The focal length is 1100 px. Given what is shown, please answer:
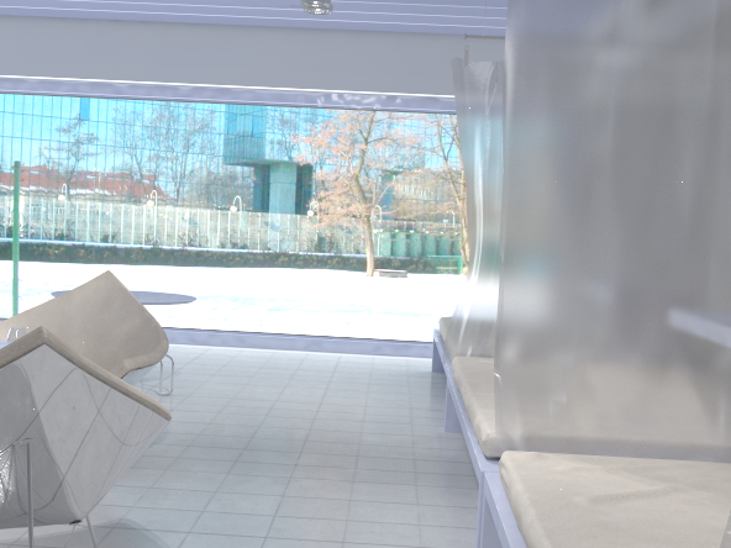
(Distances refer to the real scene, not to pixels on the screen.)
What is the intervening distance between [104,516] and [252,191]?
21.7 feet

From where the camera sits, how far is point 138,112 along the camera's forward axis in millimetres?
10084

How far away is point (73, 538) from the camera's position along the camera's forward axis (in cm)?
339

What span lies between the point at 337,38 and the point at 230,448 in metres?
4.27

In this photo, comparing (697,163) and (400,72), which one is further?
(400,72)

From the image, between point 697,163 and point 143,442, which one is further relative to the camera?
point 697,163

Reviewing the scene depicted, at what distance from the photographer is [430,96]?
27.5ft

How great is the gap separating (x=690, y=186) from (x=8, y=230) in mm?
8141

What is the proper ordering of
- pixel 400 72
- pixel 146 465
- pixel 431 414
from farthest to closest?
pixel 400 72 → pixel 431 414 → pixel 146 465

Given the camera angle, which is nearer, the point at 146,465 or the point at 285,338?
the point at 146,465

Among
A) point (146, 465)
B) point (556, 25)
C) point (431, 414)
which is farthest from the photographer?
point (431, 414)

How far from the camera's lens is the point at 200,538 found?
3.47 meters

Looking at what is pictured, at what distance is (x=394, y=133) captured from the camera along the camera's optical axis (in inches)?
395

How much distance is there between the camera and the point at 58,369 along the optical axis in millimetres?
2512

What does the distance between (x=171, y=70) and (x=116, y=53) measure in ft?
1.43

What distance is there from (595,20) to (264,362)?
4.89 m

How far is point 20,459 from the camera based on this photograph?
262 centimetres

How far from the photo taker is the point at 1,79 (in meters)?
8.46

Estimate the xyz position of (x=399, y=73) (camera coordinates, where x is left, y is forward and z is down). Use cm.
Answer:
(-25, 823, -150)

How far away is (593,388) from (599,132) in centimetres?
76

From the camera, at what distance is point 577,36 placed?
3.23m

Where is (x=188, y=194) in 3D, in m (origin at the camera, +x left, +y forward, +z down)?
(1.64, 10.11, -0.74)

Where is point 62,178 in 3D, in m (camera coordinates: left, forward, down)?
(2.82, 10.13, -0.89)
